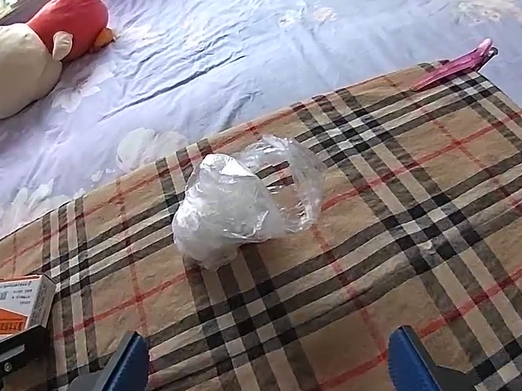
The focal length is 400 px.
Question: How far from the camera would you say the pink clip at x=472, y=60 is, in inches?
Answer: 10.0 in from the camera.

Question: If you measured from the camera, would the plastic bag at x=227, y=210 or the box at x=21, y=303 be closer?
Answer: The plastic bag is nearer the lens.

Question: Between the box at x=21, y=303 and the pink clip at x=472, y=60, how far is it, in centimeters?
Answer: Roughly 35.5 cm.

